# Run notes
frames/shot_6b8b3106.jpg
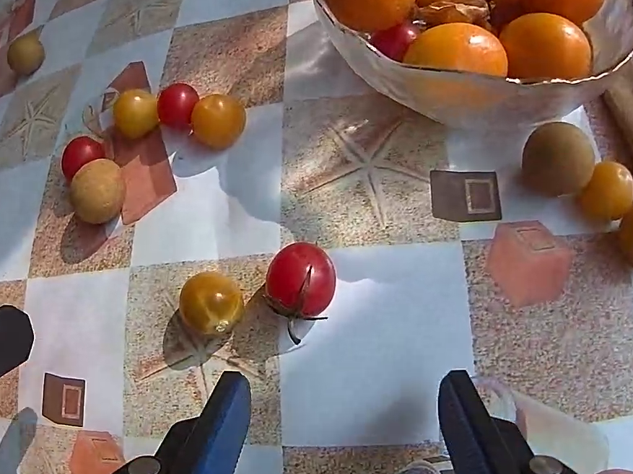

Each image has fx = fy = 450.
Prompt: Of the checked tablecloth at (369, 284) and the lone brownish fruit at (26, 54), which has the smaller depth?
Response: the checked tablecloth

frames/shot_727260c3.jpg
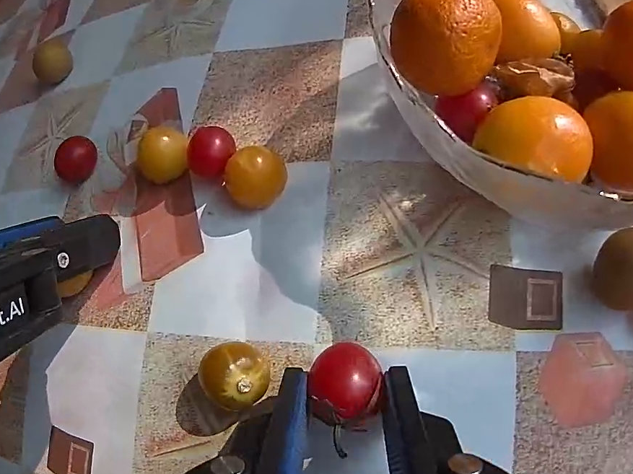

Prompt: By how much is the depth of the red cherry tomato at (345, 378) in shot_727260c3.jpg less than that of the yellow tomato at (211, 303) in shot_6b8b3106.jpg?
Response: 0.8 in

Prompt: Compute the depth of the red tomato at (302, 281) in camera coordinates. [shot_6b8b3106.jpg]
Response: 5.1 in

